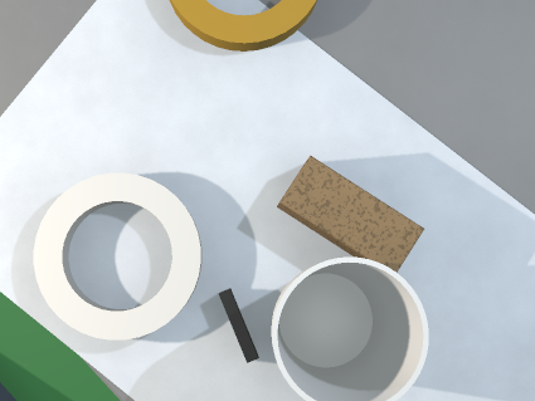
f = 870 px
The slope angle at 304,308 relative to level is 0°.
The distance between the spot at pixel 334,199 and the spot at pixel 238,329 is 11.2 cm.
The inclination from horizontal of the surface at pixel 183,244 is 0°.
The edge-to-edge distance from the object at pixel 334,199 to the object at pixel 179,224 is 5.9 cm.
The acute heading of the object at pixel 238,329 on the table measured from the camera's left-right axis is 67°.
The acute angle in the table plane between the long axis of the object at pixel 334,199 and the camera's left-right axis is 33°.
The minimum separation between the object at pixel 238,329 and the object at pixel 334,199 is 6.7 cm.
